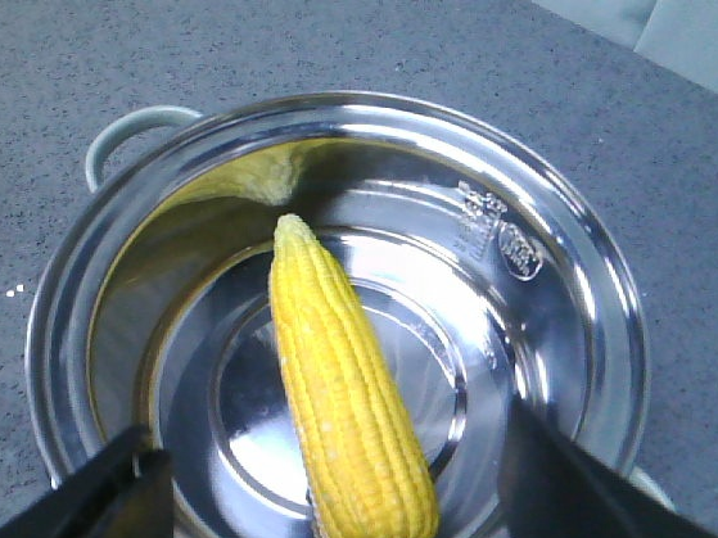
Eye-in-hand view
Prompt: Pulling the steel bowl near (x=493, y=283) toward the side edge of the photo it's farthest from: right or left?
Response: Left

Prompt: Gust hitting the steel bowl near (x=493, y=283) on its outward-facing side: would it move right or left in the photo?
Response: Left

